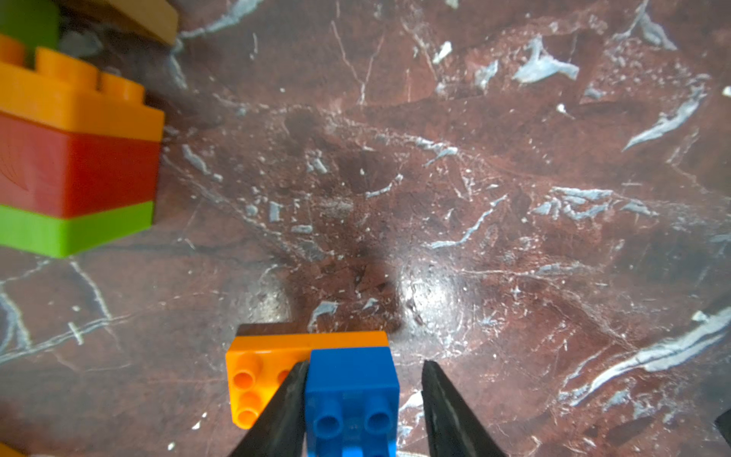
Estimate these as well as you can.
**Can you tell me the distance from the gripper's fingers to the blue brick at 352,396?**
13 mm

